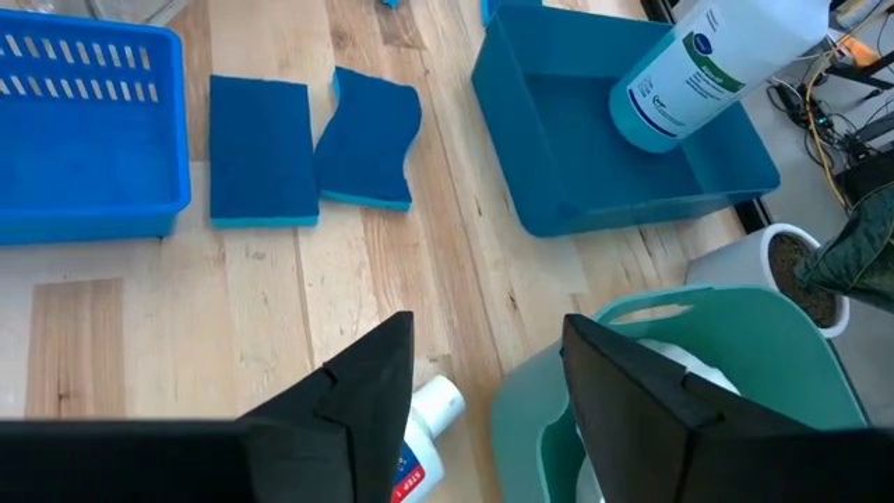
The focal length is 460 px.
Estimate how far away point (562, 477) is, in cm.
29.3
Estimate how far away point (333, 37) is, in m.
0.370
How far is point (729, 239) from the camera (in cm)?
46.0
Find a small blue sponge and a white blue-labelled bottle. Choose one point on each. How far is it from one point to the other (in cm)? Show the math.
Small blue sponge: at (370, 132), depth ≈ 33.2 cm
White blue-labelled bottle: at (736, 39), depth ≈ 34.4 cm
Difference in the image plane ≈ 28.7 cm
Depth difference = 34.4 − 33.2 = 1.2 cm
Distance = √(difference in the image plane² + depth difference²) = √(28.7² + 1.2²) = 28.7 cm
